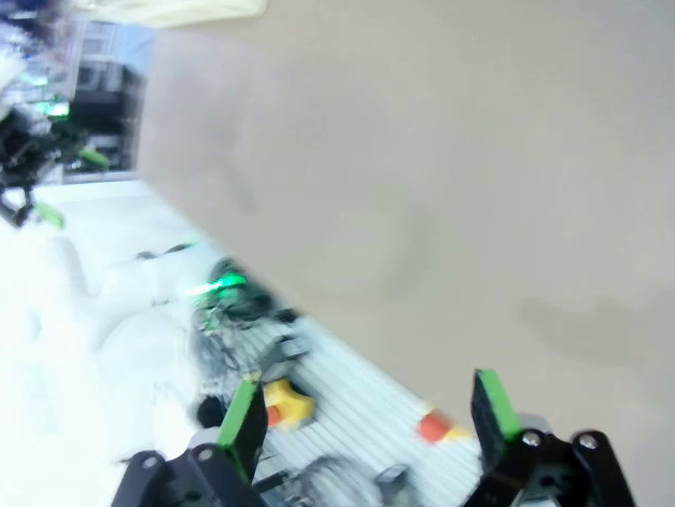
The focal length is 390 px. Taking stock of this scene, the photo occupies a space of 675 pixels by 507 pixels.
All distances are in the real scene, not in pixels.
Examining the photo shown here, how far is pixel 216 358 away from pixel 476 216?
75.7 centimetres

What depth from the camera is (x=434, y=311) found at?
346 millimetres

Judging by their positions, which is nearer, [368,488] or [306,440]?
[368,488]

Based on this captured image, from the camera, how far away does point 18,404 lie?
995 mm

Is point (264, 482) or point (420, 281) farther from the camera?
point (264, 482)

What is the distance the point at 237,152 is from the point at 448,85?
12.38 inches

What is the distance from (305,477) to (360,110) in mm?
725

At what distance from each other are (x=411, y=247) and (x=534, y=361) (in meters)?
0.148

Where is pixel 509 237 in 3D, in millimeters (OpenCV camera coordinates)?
(135, -13, 285)

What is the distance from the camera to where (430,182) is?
326mm

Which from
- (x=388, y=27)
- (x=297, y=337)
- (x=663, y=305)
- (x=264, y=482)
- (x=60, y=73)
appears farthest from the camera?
(x=60, y=73)

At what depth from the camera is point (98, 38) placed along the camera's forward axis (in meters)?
2.117

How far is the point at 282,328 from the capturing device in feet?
2.350

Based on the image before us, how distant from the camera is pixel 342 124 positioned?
380mm

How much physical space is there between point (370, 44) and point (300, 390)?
0.596 metres

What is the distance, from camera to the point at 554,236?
25.9 cm

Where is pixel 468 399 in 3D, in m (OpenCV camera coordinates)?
(0.122, 0.136, 0.332)

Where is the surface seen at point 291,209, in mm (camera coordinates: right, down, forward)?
(-55, -52, 456)

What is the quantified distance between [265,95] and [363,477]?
62.2 centimetres

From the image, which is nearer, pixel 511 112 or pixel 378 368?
pixel 511 112

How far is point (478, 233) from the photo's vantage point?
0.996 ft

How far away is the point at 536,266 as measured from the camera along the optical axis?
0.896 feet

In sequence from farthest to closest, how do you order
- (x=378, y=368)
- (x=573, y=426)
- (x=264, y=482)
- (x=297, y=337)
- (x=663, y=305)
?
(x=297, y=337) > (x=264, y=482) > (x=378, y=368) > (x=573, y=426) > (x=663, y=305)
